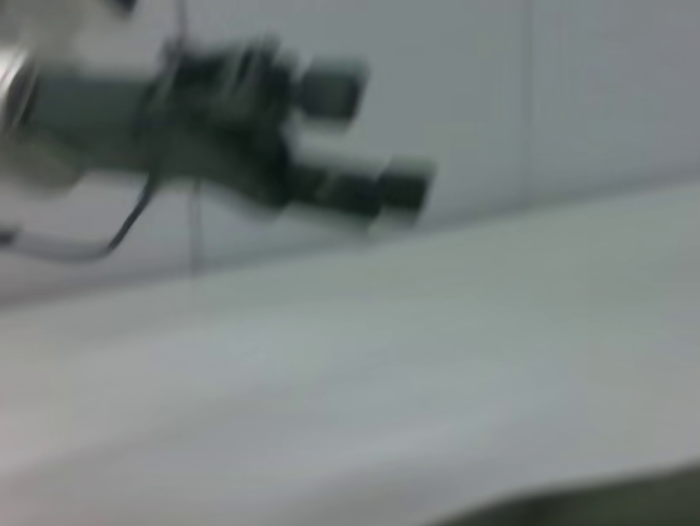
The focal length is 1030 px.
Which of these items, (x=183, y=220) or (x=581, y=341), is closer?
(x=581, y=341)

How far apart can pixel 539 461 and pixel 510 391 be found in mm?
99

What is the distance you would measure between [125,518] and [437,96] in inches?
26.20

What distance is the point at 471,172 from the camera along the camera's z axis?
3.556ft

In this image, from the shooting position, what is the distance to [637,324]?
699 mm

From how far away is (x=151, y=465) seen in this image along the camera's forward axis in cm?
53.2

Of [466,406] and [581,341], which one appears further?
[581,341]

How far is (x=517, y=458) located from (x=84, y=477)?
21.3cm

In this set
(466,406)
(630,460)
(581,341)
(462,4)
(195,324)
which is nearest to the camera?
(630,460)

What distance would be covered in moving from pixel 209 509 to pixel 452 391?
17.8cm

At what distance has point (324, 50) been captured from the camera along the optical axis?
97.5cm

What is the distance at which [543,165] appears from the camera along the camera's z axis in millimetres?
1130

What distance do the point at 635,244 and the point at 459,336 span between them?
1.009 ft

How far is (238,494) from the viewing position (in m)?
0.487

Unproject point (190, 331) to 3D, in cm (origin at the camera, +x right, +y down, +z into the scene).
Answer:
(-11.5, 4.9, 75.9)

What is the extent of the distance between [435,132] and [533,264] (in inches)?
8.82

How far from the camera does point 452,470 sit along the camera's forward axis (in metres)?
0.491

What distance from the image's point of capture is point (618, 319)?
0.712 metres

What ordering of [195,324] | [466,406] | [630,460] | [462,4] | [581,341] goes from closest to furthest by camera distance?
[630,460] < [466,406] < [581,341] < [195,324] < [462,4]

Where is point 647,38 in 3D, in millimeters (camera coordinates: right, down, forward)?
(341, -257, 1174)

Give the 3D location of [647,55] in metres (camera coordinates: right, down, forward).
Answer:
(0.343, -0.238, 1.179)

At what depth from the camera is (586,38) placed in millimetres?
1130

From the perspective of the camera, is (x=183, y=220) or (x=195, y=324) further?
(x=183, y=220)
